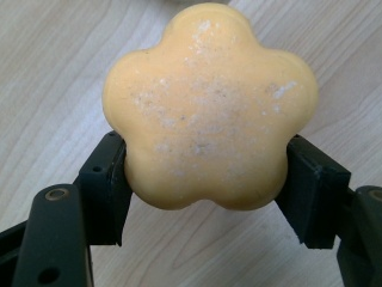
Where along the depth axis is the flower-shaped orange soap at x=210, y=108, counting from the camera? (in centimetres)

6.0 centimetres.

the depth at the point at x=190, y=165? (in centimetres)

6.3 centimetres.

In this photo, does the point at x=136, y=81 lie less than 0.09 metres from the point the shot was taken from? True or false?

True.

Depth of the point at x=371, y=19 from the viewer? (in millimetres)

136 millimetres.

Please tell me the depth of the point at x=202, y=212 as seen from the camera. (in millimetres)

155 millimetres.

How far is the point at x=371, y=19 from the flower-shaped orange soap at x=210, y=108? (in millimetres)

127 millimetres.

